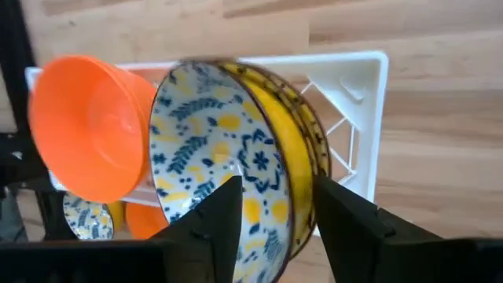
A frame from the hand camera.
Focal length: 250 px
<question>Which way should someone move the top orange bowl @ (88, 121) so it appears centred left-to-right in the photo, with the camera unchanged?</question>
<answer>right</answer>
<question>The top orange bowl @ (88, 121) is the destination. Which way should the cream blue-and-yellow floral bowl @ (194, 101) be pushed: left or right?</question>
<answer>left</answer>
<question>In which vertical direction within the image would the gripper move toward the cream blue-and-yellow floral bowl @ (194, 101)?</question>
<answer>up</answer>
